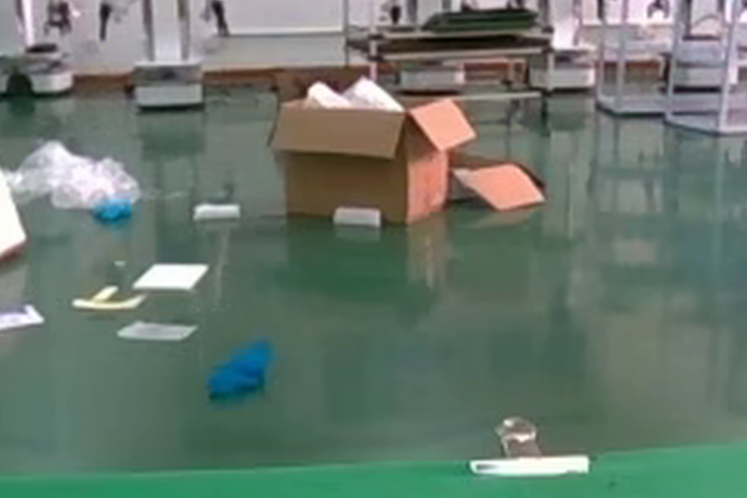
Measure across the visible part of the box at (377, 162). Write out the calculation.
Physical size ~ 54.8 cm
Edge pixels: (285, 164), (450, 161)
Apparent size = sqrt((450 - 285)**2 + (164 - 161)**2) = 165 px
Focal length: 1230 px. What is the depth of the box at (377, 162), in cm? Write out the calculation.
Distance from the camera = focal length * physical size / apparent size = 1230 * 54.8 / 165 = 408.5 cm
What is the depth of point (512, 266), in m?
3.605
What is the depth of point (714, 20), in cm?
543.3
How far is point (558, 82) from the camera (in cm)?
560.9
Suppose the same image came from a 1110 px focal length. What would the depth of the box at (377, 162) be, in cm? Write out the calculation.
Distance from the camera = focal length * physical size / apparent size = 1110 * 54.8 / 165 = 368.7 cm
